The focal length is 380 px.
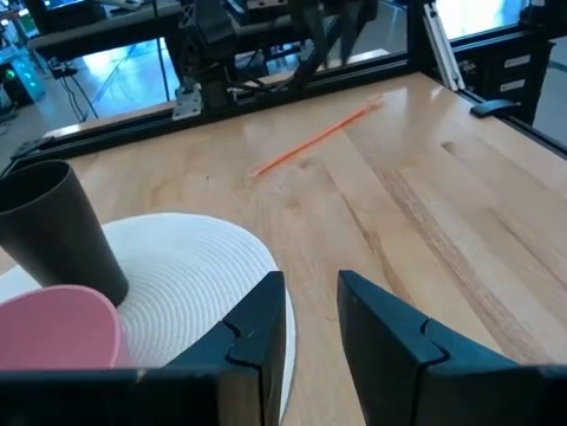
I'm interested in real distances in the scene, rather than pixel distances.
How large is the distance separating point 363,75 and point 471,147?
0.958 ft

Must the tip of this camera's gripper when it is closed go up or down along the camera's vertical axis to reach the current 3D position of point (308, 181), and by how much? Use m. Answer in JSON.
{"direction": "up", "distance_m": 0.059}

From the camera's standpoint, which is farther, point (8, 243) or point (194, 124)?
point (194, 124)

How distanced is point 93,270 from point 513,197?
407 millimetres

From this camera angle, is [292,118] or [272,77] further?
[272,77]

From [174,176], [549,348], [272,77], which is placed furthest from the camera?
[272,77]

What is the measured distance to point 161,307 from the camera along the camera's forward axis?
34.8cm

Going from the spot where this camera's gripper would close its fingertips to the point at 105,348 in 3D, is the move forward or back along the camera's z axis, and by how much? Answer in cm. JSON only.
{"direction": "forward", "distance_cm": 15.6}

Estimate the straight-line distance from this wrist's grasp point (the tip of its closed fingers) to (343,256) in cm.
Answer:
26.0

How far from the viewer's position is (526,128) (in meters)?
0.485

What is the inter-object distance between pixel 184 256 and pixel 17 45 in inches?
217.10

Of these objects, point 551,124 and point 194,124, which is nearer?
point 194,124

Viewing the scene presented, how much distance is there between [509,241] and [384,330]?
1.086 ft

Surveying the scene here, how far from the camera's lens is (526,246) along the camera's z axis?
34.2cm

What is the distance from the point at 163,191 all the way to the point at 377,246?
12.08 inches

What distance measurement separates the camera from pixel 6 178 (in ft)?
1.032

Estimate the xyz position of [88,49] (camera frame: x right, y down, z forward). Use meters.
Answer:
(-0.538, -0.449, 1.034)

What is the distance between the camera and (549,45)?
0.720 m

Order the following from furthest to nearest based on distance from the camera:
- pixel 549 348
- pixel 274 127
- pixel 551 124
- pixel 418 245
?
pixel 551 124 > pixel 274 127 > pixel 418 245 > pixel 549 348

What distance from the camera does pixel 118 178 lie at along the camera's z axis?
1.921ft

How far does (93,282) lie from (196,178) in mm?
240

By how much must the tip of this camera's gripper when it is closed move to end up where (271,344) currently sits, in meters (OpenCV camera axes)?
(-0.009, 0.003, -0.041)

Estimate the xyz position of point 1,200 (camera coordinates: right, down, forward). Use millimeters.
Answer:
(-234, -10, 308)

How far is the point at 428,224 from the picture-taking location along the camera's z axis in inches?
14.88

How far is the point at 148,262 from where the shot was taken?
1.326 feet

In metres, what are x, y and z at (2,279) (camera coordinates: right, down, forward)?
(-0.321, 0.076, 0.423)

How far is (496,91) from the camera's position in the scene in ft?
2.494
